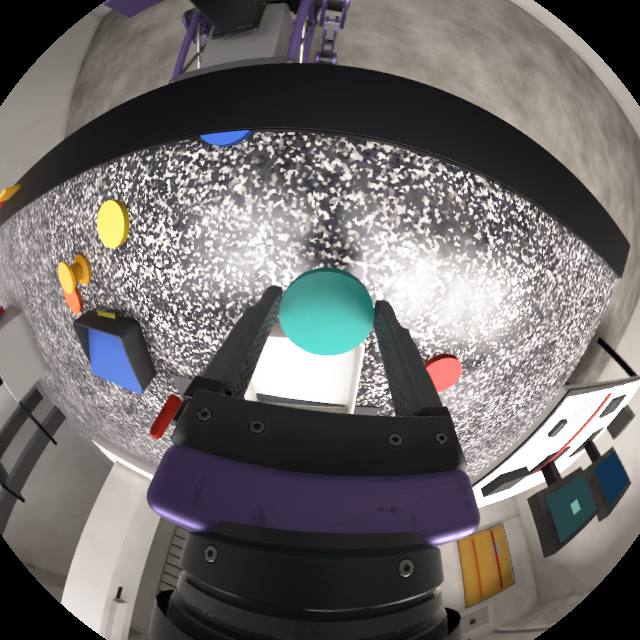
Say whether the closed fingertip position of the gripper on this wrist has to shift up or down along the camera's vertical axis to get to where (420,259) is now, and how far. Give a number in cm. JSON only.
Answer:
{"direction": "up", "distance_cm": 5.2}

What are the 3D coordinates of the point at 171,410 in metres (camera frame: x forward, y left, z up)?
(0.342, 0.272, -0.166)

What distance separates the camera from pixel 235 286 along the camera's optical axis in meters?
0.253

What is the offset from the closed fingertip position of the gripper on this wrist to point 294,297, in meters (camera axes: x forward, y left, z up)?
(-0.011, 0.023, 0.003)

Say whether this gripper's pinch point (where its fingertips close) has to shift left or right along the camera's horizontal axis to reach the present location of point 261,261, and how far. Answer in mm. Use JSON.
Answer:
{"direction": "left", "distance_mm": 68}

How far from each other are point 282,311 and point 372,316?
64 millimetres

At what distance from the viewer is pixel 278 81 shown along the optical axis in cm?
13.1

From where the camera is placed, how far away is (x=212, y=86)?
12.8cm

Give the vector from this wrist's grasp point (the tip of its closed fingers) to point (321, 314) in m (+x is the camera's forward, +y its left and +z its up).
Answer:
(-0.006, 0.005, -0.009)

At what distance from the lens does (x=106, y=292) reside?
0.264 meters

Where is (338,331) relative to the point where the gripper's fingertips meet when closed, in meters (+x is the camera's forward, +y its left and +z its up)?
(0.000, -0.007, -0.021)

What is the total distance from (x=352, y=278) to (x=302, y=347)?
0.216ft

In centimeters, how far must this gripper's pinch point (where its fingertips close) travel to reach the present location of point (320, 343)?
3.1

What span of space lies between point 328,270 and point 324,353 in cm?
6.6

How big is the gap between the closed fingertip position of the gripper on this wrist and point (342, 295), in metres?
0.017

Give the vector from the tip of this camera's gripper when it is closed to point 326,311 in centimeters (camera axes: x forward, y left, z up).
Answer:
(-0.7, 0.1, -0.7)

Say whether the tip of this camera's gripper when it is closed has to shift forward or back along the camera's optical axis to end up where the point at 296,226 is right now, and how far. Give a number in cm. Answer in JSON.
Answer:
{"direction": "forward", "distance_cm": 4.9}

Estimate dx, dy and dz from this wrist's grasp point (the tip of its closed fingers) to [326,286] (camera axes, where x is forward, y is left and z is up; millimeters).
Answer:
(-17, 2, 9)

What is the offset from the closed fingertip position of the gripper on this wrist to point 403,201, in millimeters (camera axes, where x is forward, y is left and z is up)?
(30, -76, 104)

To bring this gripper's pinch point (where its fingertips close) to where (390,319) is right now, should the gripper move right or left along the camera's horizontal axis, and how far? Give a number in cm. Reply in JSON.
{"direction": "right", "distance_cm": 3.7}
